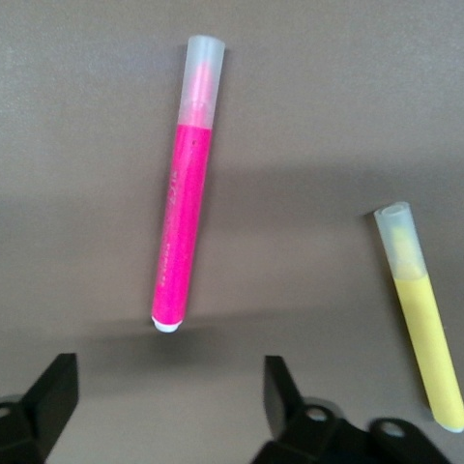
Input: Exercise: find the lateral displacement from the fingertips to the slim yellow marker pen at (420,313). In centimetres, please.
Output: 12.0 centimetres to the right
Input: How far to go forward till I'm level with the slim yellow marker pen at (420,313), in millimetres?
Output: 19 millimetres
